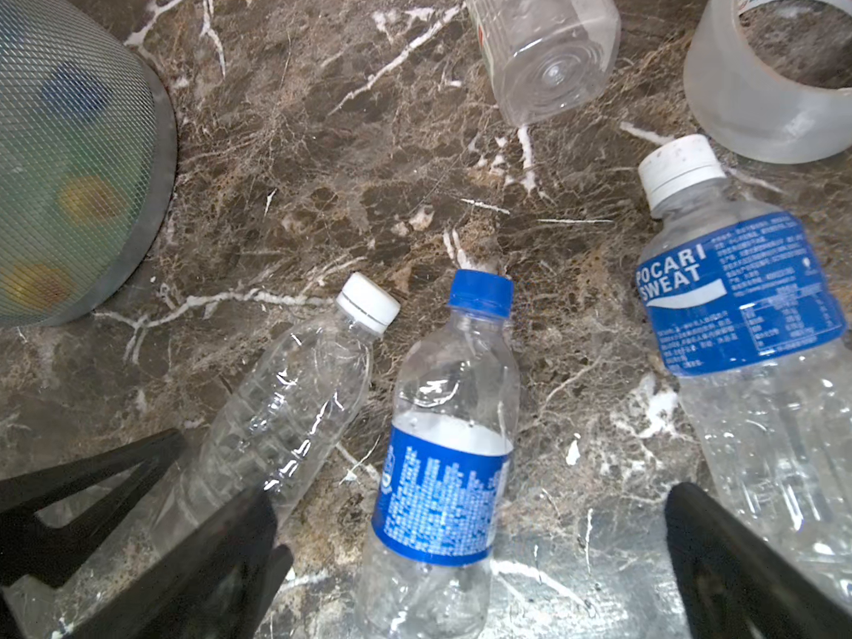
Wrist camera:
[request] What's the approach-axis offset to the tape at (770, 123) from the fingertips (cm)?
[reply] Around 12.5 centimetres to go.
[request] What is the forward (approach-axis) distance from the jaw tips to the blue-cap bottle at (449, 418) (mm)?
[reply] 64 millimetres.
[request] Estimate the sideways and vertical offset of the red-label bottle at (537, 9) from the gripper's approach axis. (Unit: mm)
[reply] The gripper should go 33 millimetres to the right and 105 millimetres up.
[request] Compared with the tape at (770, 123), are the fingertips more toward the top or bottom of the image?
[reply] The fingertips are nearer the bottom of the image than the tape at (770, 123).
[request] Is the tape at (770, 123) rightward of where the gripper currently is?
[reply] yes
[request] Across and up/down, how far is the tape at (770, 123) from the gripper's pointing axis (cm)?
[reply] The in-plane displacement from the gripper axis to the tape at (770, 123) amounts to 13.5 centimetres to the right and 6.3 centimetres up.
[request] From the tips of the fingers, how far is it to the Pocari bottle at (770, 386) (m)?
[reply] 0.116 metres in a straight line.
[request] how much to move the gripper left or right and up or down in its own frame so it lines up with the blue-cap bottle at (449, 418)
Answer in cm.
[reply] To center the blue-cap bottle at (449, 418) on the tool axis, the gripper moves 0.6 centimetres to the left and 3.8 centimetres down.
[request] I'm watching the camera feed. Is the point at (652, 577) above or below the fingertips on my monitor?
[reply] The point at (652, 577) appears below the fingertips in the picture.
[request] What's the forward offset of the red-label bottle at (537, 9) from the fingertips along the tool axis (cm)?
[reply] I'd say 15.1 centimetres.
